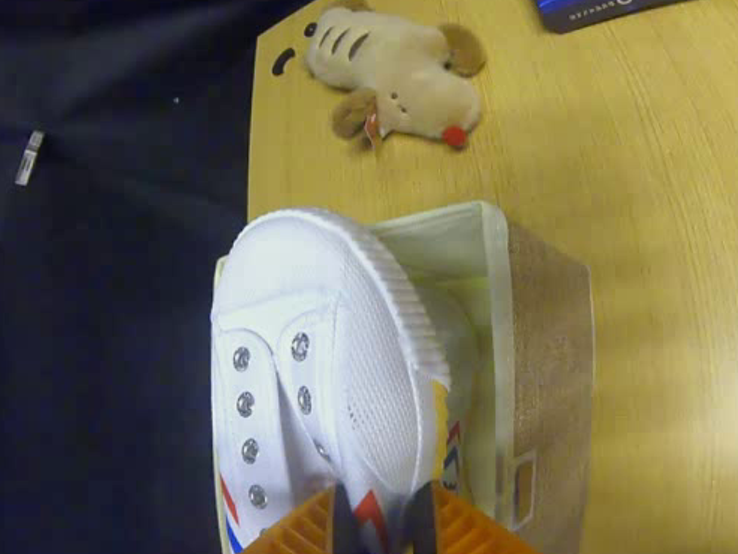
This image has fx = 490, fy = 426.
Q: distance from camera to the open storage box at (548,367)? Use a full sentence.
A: The estimated depth of the open storage box at (548,367) from the camera is 223 millimetres.
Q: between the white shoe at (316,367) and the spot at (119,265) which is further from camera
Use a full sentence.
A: Of the pair the white shoe at (316,367) and the spot at (119,265), the one farther out is the spot at (119,265).
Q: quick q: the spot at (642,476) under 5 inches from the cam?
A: No
